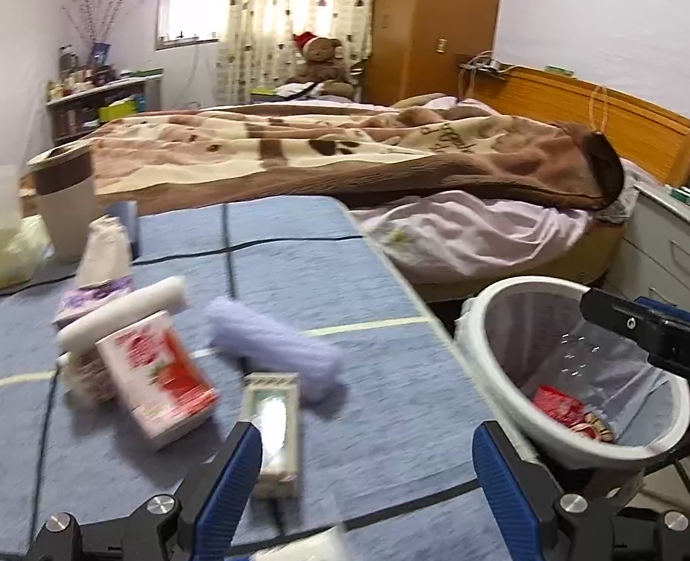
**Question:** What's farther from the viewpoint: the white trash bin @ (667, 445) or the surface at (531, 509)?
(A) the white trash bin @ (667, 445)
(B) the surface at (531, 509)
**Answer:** A

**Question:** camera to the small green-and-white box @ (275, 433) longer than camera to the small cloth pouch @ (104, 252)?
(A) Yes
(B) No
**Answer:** B

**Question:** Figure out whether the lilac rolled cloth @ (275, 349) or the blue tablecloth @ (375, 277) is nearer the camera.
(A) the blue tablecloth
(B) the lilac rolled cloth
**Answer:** B

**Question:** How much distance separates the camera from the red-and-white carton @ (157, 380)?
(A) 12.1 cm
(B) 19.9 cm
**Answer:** B

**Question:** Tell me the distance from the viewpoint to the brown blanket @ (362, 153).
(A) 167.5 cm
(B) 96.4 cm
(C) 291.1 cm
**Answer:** B

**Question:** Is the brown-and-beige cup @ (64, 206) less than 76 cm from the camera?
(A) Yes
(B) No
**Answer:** A

